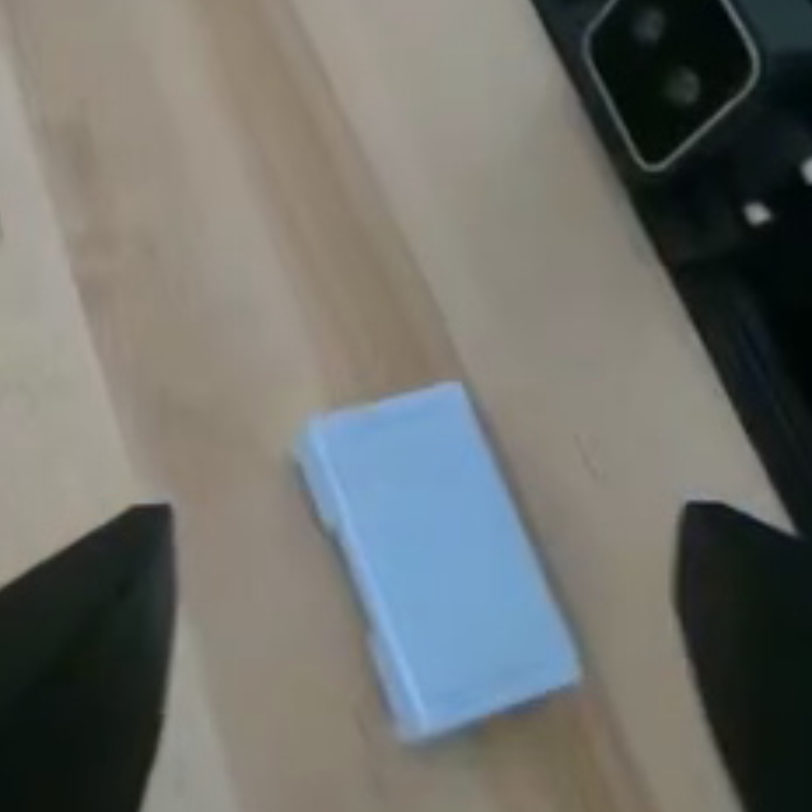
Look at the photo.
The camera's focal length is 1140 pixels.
* **the small pale blue-white block seen at (x=474, y=652) longest visible dimension:** 6.0cm
* **depth of the small pale blue-white block seen at (x=474, y=652):** 20.1cm
